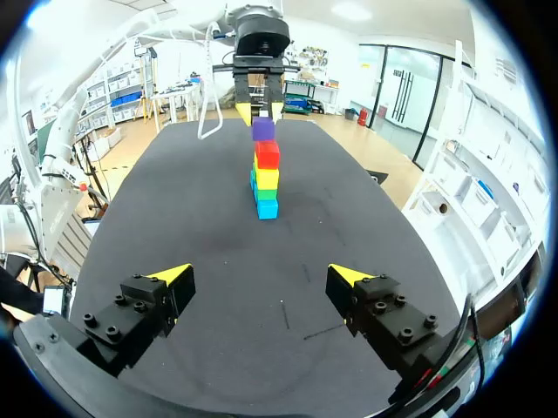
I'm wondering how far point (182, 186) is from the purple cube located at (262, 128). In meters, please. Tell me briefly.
The purple cube located at (262, 128) and point (182, 186) sit about 0.226 m from each other.
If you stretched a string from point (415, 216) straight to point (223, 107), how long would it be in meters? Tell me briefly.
Going straight from point (415, 216) to point (223, 107) covers 4.014 m.
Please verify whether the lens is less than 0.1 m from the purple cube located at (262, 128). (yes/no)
no
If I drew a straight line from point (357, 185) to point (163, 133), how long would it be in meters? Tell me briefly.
The actual distance between point (357, 185) and point (163, 133) is close to 0.696 m.
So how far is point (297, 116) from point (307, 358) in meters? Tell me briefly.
The estimated distance from point (307, 358) to point (297, 116) is 3.923 m.
